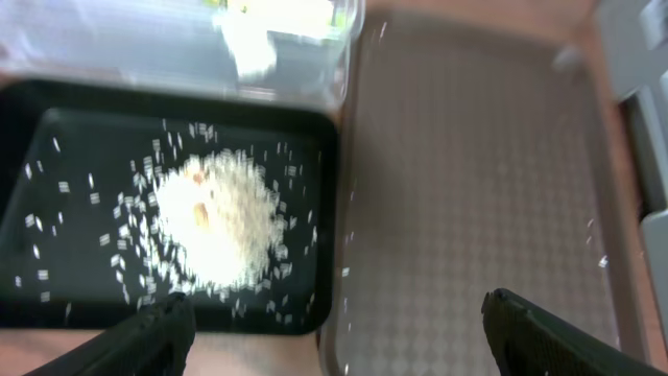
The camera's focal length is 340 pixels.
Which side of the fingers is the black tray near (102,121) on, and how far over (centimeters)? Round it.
21 centimeters to the left.
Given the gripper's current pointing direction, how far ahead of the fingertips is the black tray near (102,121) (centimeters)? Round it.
23 centimeters.
